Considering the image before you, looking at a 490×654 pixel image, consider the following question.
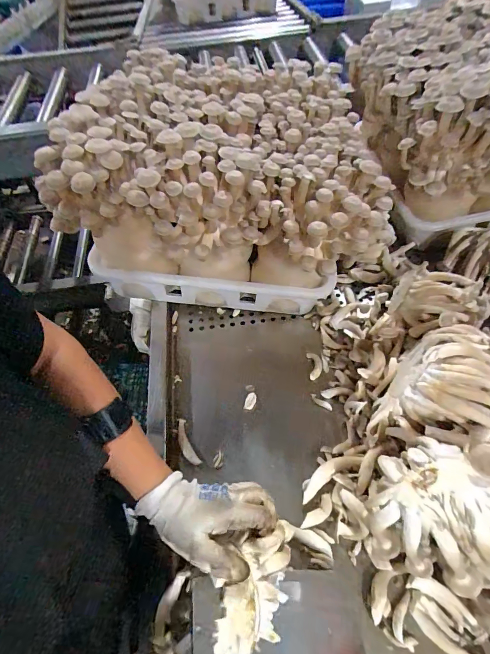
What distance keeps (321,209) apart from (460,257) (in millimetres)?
364

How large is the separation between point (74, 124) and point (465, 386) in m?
0.625

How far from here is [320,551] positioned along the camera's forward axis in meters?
0.450

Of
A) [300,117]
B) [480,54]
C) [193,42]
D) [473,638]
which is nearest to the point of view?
[473,638]

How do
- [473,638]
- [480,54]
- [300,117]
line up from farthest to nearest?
1. [480,54]
2. [300,117]
3. [473,638]

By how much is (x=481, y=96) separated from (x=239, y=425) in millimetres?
618

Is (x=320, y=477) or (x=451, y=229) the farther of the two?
(x=451, y=229)

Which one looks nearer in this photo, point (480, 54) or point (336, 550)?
point (336, 550)

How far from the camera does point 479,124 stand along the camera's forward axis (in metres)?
0.536

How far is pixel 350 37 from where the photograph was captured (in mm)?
1264

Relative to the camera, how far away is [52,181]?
0.470 meters

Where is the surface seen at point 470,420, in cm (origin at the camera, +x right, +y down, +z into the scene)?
(26.9, 11.1, 42.1)

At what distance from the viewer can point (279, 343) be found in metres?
0.676

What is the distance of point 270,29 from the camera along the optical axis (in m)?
1.431

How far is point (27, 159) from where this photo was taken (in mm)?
1053

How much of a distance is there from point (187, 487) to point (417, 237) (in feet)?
2.143

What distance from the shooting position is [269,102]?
605 millimetres

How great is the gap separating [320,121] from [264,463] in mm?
556

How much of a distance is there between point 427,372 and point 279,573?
286mm

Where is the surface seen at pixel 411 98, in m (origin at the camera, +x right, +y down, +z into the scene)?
(0.295, -0.404, 0.622)

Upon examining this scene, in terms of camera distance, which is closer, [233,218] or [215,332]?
[233,218]

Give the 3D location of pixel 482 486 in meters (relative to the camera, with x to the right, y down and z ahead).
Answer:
(0.244, 0.164, 0.362)

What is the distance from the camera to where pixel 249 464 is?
533 mm
